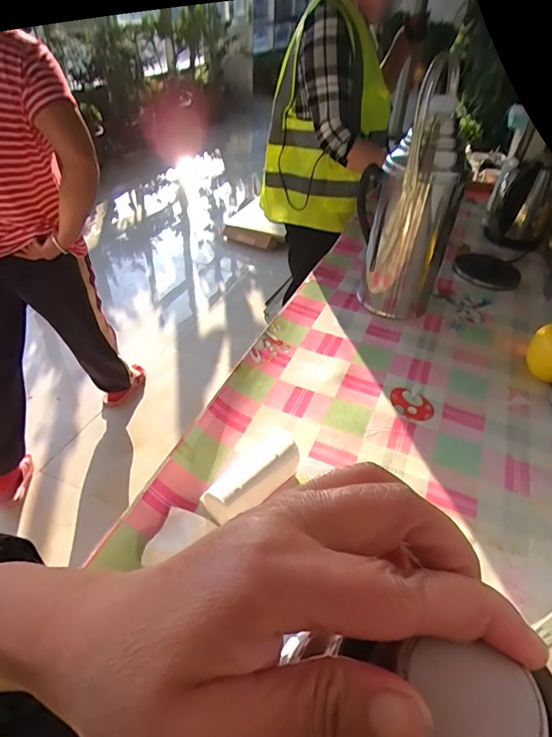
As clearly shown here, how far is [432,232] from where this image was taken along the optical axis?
85.0cm

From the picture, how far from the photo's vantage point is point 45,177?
1112 mm

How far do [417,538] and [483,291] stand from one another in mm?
1038

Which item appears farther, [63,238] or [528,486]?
[63,238]

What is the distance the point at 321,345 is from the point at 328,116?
0.687 metres

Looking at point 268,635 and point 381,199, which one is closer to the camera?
point 268,635

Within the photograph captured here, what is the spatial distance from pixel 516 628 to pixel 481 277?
109.9 centimetres

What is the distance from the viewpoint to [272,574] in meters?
0.122

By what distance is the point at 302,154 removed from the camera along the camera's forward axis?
1.412 m

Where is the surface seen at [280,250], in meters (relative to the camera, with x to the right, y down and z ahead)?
(0.024, -0.711, 2.744)

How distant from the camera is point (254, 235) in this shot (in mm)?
2532

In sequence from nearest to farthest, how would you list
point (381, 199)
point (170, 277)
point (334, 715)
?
1. point (334, 715)
2. point (381, 199)
3. point (170, 277)

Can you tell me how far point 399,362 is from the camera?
0.829 metres

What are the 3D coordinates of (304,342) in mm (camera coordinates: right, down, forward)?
(53, -49, 855)

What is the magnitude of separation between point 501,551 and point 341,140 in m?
1.026

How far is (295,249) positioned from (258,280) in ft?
3.699

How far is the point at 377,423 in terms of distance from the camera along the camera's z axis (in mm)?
712

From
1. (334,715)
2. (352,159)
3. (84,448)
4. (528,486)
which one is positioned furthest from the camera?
(84,448)

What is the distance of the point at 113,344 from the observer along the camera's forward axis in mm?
1667

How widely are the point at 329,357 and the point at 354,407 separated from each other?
0.419ft

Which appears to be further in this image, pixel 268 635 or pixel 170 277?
pixel 170 277

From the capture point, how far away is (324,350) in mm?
835

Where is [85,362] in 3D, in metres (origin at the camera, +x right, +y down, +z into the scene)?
(-0.695, -0.024, 1.657)
